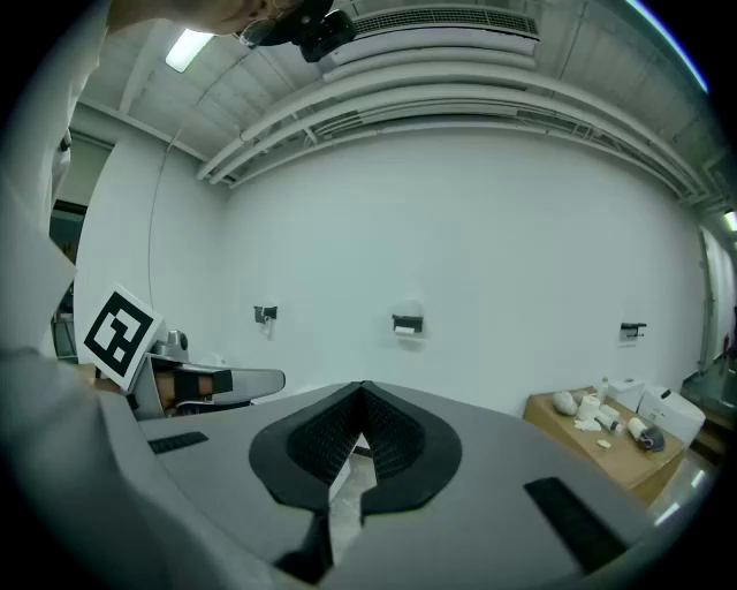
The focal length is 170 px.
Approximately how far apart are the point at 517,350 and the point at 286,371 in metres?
1.608

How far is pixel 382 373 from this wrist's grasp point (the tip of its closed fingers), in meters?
1.023

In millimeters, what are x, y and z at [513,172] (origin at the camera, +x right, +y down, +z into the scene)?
(983, -831, 833)

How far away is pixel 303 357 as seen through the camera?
1205 mm

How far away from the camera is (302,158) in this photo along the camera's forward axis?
1371 mm

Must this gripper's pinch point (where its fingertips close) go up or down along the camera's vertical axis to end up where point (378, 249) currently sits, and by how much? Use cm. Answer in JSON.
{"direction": "up", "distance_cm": 33.8}

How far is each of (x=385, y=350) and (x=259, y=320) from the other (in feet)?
3.280

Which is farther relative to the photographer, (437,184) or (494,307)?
(437,184)

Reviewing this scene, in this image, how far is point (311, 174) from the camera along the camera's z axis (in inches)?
51.60

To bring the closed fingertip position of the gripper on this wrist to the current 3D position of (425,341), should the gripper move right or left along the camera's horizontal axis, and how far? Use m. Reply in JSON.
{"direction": "right", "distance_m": 0.338}

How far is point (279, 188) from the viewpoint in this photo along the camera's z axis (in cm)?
142.3

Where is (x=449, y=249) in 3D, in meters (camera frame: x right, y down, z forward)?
(0.478, -0.264, 0.953)

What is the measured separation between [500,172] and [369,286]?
3.925 feet

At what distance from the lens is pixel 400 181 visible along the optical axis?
3.502ft

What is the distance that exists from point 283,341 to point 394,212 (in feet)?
4.103

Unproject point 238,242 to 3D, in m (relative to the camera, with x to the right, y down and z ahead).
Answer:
(-1.361, -0.545, 1.547)

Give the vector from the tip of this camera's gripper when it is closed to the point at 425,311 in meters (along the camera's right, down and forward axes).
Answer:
(0.337, 0.048, 0.868)

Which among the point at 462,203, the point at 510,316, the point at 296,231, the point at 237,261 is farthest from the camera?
the point at 237,261

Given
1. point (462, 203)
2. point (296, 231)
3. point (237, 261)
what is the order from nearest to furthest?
point (462, 203) → point (296, 231) → point (237, 261)

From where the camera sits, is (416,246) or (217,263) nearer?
(416,246)

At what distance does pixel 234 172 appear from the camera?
5.269 feet

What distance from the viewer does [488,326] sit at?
85.9cm

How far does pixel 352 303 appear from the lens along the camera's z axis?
1.112 m

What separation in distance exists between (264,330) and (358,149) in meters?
1.712

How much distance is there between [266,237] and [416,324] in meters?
1.446

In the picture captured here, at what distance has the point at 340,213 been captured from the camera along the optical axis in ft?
3.896

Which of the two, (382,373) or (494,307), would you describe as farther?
(382,373)
